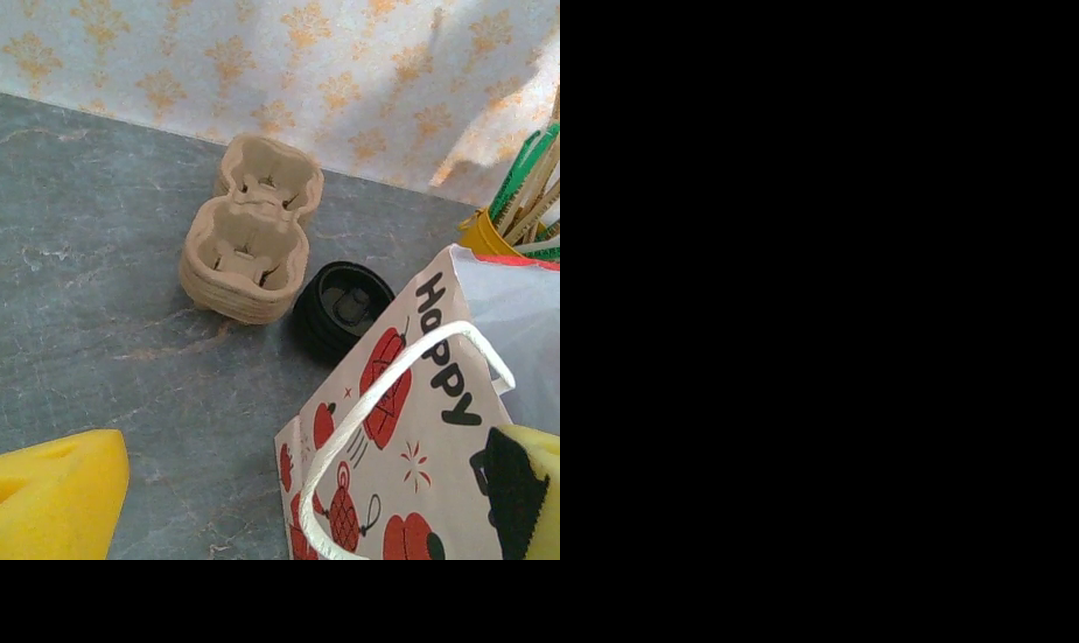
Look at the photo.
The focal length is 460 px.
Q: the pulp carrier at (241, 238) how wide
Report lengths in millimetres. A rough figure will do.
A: around 106 mm
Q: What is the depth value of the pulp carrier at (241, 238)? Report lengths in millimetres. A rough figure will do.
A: around 442 mm
